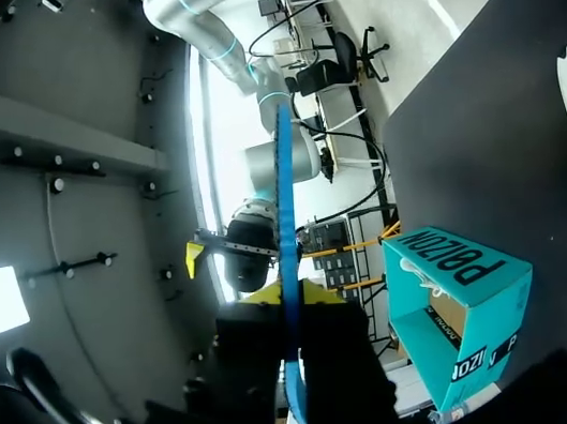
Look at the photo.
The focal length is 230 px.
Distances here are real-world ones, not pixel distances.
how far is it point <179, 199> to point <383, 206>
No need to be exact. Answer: 3.0 m
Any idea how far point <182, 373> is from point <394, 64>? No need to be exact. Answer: 4.8 m
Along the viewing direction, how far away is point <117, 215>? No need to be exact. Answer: 2.4 m
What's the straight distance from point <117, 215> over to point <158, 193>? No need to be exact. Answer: 1.0 m
